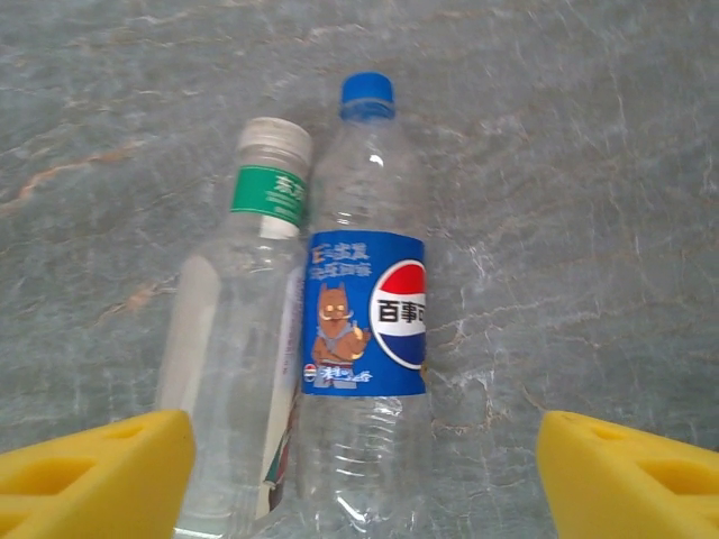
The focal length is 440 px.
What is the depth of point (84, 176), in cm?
28.9
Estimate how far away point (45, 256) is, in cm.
28.1
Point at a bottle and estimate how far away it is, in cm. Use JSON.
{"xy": [228, 371], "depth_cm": 20.0}
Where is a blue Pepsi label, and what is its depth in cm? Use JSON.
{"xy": [363, 345], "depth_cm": 19.8}
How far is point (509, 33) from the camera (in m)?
0.285
